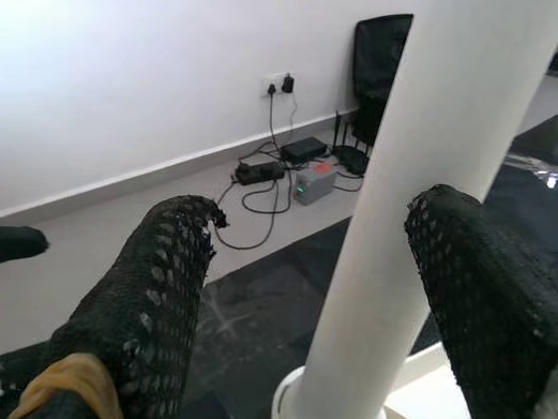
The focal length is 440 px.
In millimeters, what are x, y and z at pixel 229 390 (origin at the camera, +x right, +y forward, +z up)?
(-30, 265, -110)

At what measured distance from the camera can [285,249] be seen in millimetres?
374

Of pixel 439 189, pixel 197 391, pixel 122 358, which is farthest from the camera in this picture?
pixel 197 391

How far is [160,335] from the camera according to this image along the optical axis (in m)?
0.064

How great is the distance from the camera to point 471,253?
7.2 cm

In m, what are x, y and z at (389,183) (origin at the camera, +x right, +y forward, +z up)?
(0.029, 0.114, 0.007)

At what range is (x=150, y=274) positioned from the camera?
0.068 metres

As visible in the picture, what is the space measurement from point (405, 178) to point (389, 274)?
3.1 centimetres

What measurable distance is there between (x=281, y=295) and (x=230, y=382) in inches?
3.15

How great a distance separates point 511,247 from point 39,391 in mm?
75

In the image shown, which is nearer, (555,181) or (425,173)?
(425,173)

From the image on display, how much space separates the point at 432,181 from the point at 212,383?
0.211 metres

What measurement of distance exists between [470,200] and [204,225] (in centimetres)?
5.6

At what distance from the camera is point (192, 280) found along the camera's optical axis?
0.082 meters

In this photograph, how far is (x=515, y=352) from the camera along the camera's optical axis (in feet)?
0.205

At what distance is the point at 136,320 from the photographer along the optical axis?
0.061 m

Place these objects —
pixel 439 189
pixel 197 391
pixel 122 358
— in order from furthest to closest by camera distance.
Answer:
pixel 197 391
pixel 439 189
pixel 122 358

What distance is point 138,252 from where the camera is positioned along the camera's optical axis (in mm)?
74

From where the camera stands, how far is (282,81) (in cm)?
160.7

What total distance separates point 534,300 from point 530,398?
0.047 feet

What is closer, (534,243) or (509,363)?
(509,363)

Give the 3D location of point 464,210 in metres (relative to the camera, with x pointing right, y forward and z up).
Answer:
(0.035, 0.082, 0.000)
